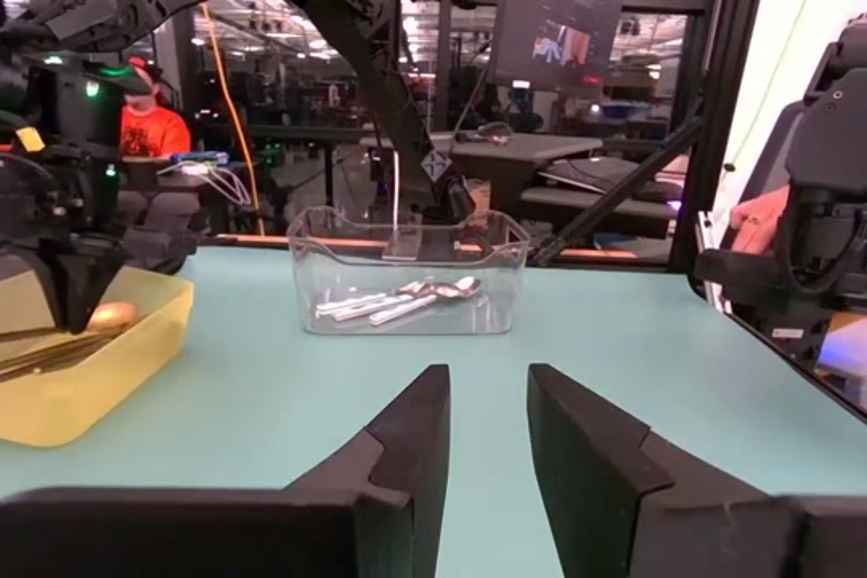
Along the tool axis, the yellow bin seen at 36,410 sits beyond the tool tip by 19.2 centimetres.
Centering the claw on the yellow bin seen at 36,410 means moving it 27.3 centimetres left and 13.0 centimetres down.
